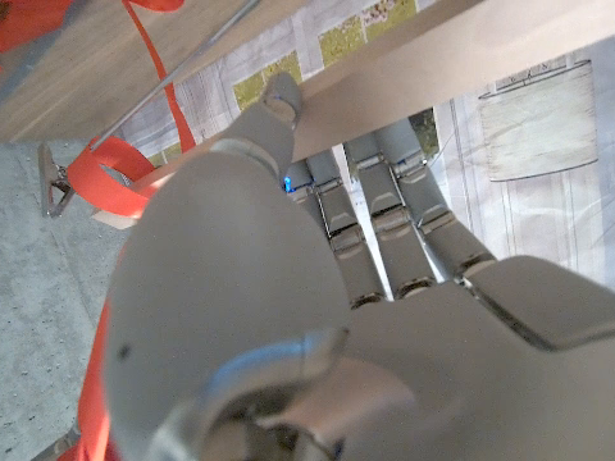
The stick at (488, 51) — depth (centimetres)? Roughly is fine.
9
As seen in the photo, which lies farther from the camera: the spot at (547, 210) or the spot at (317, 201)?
spot at (547, 210)
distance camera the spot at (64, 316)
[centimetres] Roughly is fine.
73
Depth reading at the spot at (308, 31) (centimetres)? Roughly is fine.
47
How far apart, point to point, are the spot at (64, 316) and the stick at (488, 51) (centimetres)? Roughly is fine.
95
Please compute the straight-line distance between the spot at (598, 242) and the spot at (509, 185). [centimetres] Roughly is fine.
12
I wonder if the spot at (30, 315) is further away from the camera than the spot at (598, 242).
yes
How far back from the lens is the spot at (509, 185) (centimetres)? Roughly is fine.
39
